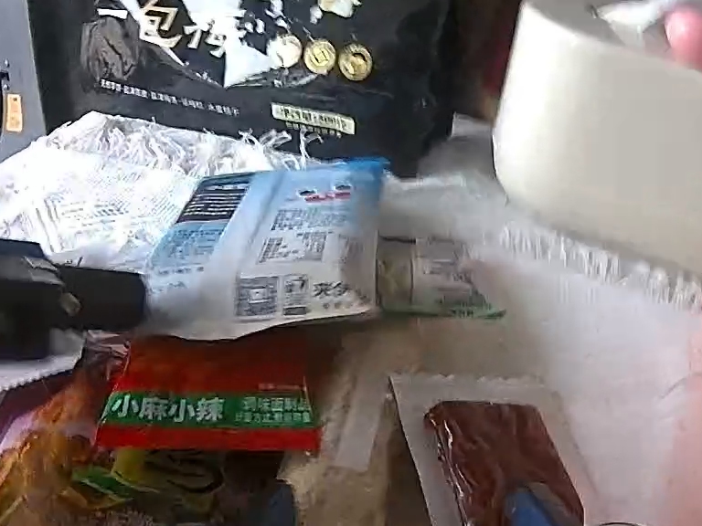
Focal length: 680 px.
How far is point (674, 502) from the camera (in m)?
0.19
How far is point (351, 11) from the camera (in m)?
0.30
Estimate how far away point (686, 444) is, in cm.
20.8
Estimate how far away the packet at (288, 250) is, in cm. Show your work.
Real size ≈ 7.8 cm
Opposite edges: (150, 265), (377, 241)
Size in pixels = sqrt((377 - 150)^2 + (265 - 241)^2) = 228 px
Distance = focal length * real size / size in pixels = 680 * 7.8 / 228 = 23.3 cm
